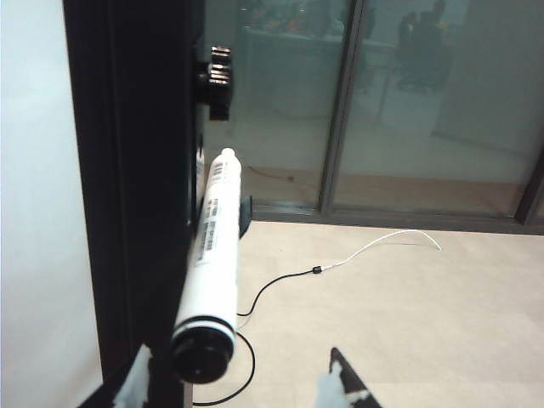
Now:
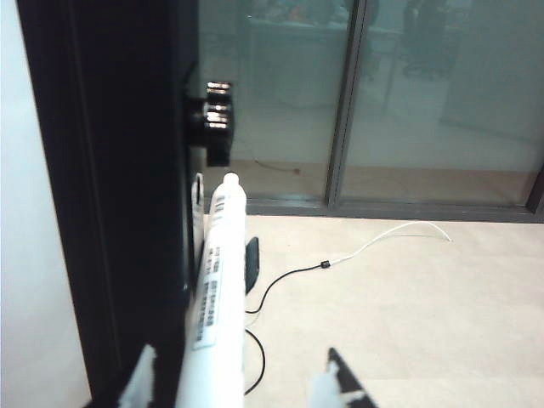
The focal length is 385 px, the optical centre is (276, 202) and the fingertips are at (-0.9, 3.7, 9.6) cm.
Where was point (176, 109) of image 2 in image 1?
[186, 64]
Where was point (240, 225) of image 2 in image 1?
[235, 185]
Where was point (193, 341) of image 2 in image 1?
[195, 261]
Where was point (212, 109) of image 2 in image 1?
[214, 67]
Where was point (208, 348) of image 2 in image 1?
[207, 264]
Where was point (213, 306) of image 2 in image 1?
[212, 237]
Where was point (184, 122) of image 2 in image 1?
[192, 80]
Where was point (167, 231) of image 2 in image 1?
[174, 171]
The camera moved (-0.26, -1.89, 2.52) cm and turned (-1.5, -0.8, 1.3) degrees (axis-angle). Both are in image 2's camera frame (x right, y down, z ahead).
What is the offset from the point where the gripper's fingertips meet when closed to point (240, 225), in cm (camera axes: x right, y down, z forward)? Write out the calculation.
Same point in image 1: (235, 185)
Lens distortion: small
Without the rotation = (235, 185) rotated by (1.5, 0.8, -1.3) degrees = (240, 176)
Parallax in y = 176 - 225 = -49 px
Pixels from centre = 176 - 202 = -26 px
Depth = (focal length * move down - pixels from centre * move ahead) / parallax = (385 * (-1.89) - (-26) * 2.52) / (-49) = (-727.65 - (-65.52)) / (-49) = -662.13 / (-49) = 13.5 cm
Right of the camera = (x - centre x) * depth / focal length = (240 - 276) * 13.5 / 385 = -1.3 cm
Down from the camera = (y - centre y) * depth / focal length = (225 - 202) * 13.5 / 385 = 0.8 cm
From the fingertips = (right, down, depth) - fingertips = (-1.3, 0.8, 13.5) - (-0.9, 3.7, 9.6) = (-0.4, -2.9, 3.9) cm
Is that point where the fingertips would close? no
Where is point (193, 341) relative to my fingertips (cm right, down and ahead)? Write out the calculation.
Same point in image 1: (195, 261)
Lens distortion: small
Without the rotation = (195, 261) rotated by (1.5, 0.8, -1.3) degrees = (202, 252)
Parallax in y = 252 - 341 = -89 px
Pixels from centre = 252 - 202 = 50 px
Depth = (focal length * move down - pixels from centre * move ahead) / parallax = (385 * (-1.89) - 50 * 2.52) / (-89) = (-727.65 - 126) / (-89) = -853.65 / (-89) = 9.6 cm
Right of the camera = (x - centre x) * depth / focal length = (193 - 276) * 9.6 / 385 = -2.1 cm
Down from the camera = (y - centre y) * depth / focal length = (341 - 202) * 9.6 / 385 = 3.5 cm
From the fingertips = (right, down, depth) - fingertips = (-2.1, 3.5, 9.6) - (-0.9, 3.7, 9.6) = (-1.2, -0.2, 0.0) cm
Is that point where the fingertips would close? yes
